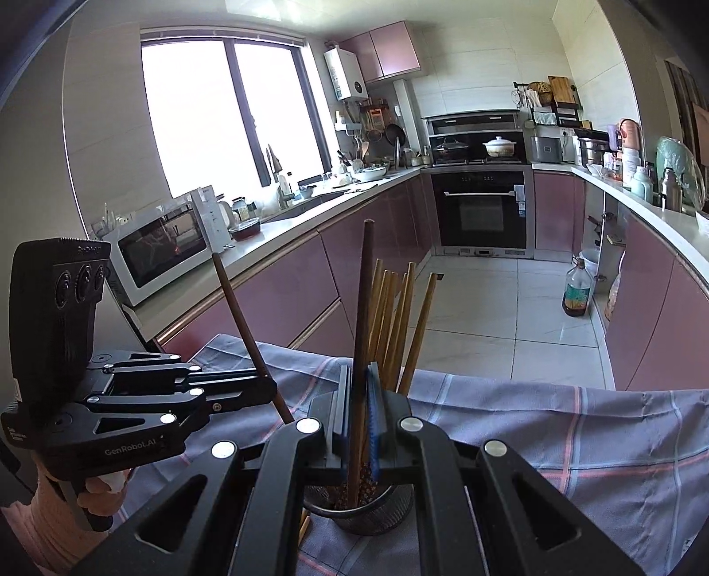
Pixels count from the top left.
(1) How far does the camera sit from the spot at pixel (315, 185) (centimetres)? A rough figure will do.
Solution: 176 centimetres
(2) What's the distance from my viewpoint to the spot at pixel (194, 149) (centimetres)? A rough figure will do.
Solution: 111 centimetres
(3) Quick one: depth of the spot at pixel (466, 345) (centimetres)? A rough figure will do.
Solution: 136 centimetres
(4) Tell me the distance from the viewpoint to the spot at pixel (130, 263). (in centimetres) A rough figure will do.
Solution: 61 centimetres
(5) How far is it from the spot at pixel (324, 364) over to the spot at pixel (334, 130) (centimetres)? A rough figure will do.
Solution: 219 centimetres
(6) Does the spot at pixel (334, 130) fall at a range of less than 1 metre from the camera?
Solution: No
